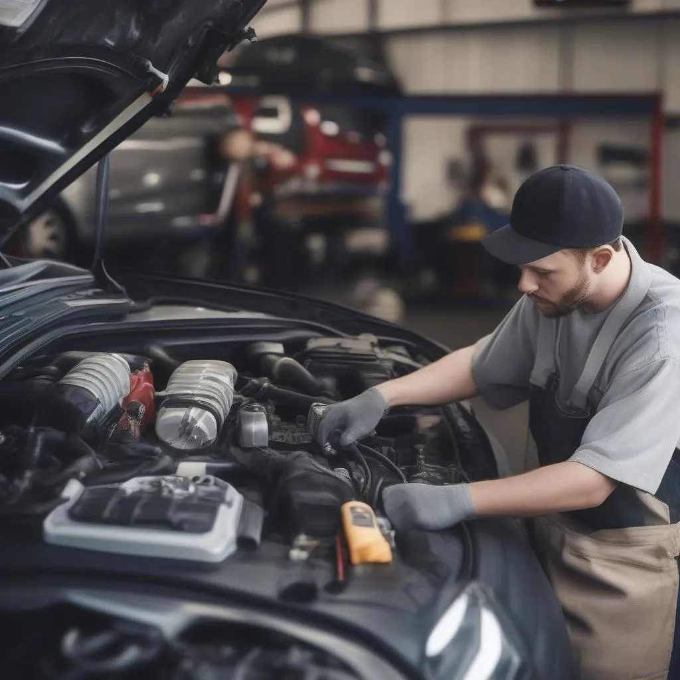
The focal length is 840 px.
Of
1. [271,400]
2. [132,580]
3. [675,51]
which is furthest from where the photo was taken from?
[675,51]

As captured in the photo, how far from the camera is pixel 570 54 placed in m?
10.2

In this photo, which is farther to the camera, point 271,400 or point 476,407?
point 476,407

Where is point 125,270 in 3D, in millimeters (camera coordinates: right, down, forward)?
(-617, -199, 2418)

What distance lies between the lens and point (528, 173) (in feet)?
29.8

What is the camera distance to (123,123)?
175 cm

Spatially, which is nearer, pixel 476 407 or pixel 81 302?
pixel 81 302

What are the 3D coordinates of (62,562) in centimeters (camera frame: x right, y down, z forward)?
(-34, 28, 104)

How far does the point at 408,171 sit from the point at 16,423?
916 centimetres

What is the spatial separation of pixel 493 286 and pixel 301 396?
658cm

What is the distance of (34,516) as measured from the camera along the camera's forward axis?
1.12 meters

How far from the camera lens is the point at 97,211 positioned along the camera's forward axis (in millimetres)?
1981

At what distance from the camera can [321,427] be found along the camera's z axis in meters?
1.60

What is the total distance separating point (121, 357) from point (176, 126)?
3.95 metres

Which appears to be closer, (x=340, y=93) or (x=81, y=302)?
(x=81, y=302)

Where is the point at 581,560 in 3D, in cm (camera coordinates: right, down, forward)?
(41, 38, 144)

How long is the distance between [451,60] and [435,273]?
3.78 meters

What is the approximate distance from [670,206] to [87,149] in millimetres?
9239

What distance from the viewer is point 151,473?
1279 millimetres

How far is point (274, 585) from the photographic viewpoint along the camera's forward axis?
1.04 meters

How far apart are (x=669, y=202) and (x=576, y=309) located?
9.07 m

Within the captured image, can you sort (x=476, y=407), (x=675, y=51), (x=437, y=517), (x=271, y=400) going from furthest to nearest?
1. (x=675, y=51)
2. (x=476, y=407)
3. (x=271, y=400)
4. (x=437, y=517)

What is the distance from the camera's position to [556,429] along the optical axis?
5.34 feet
